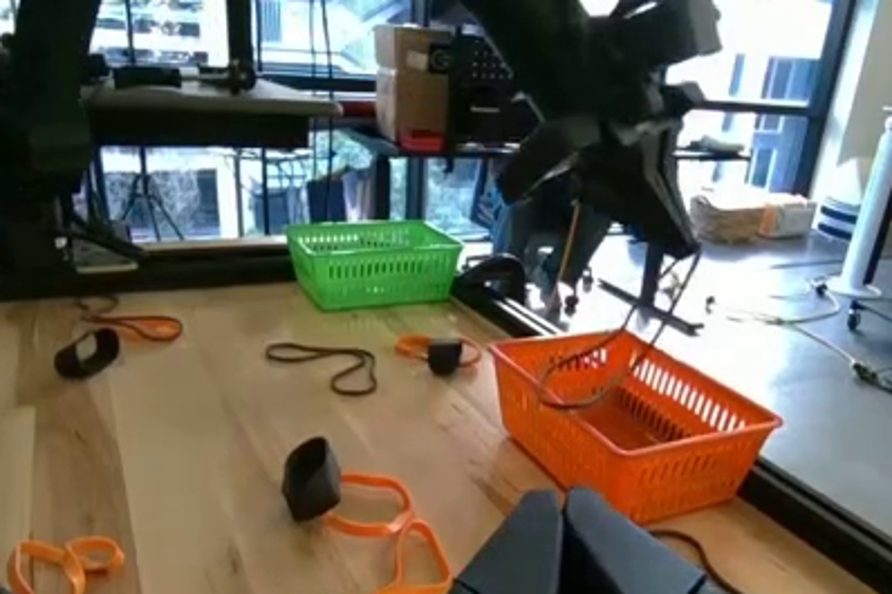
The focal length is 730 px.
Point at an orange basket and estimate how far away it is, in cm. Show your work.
Location: (671, 413)
Edges: (491, 351), (736, 487)
Span in the image = sqrt((736 - 491)**2 + (487 - 351)**2) = 280 px
Real span ~ 16.4 cm
Distance from the camera = focal length * real span / span in the image = 730 * 16.4 / 280 = 42.8 cm
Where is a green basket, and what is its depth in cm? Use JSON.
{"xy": [377, 263], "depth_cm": 65.7}
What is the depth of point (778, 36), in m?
4.848
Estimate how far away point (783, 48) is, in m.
4.896
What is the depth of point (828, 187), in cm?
538.1
